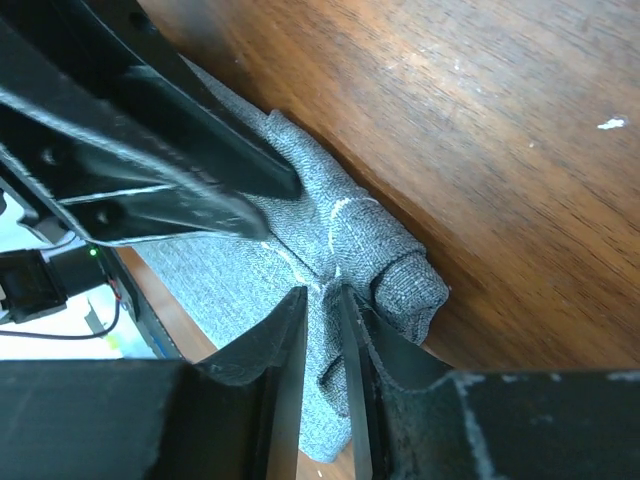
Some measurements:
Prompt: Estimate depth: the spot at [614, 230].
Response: about 82mm

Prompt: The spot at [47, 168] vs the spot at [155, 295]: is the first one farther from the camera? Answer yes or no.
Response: no

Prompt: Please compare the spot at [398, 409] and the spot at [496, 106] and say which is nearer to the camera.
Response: the spot at [398, 409]

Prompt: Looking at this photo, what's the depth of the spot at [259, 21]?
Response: about 139mm

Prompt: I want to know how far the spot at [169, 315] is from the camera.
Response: about 431mm

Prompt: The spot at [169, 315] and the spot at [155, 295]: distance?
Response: about 34mm

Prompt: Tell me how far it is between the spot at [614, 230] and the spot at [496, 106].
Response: about 37mm

